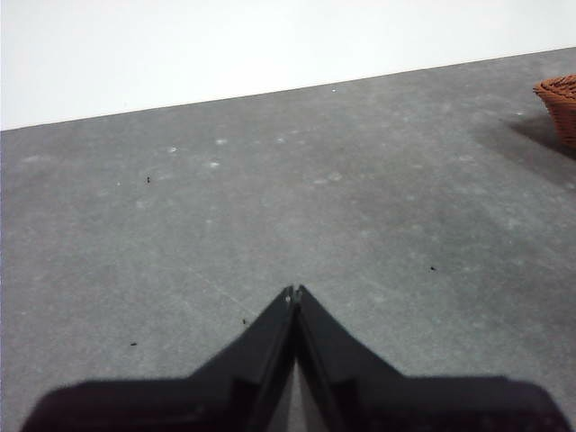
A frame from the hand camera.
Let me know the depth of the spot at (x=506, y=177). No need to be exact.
Its depth is about 43 cm.
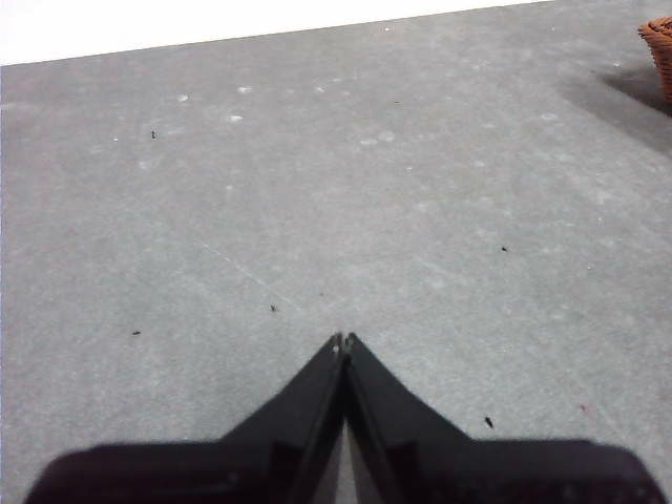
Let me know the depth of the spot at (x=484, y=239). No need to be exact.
Its depth is about 31 cm.
